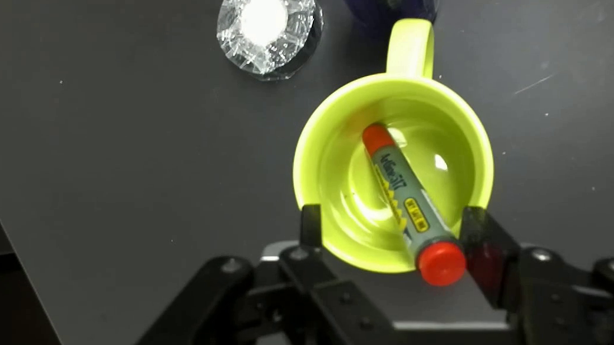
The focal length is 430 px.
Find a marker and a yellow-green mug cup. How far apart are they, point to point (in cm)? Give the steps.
Marker: pixel (429, 239), depth ~ 16.4 cm
Yellow-green mug cup: pixel (396, 98), depth ~ 20.6 cm
Difference in the image plane ~ 6.2 cm
Depth difference = 20.6 - 16.4 = 4.2 cm
Total distance = sqrt(difference in the image plane**2 + depth difference**2) = sqrt(6.2**2 + 4.2**2) = 7.5 cm
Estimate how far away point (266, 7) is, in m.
0.291
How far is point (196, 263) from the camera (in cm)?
33.1
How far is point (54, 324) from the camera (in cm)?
37.4
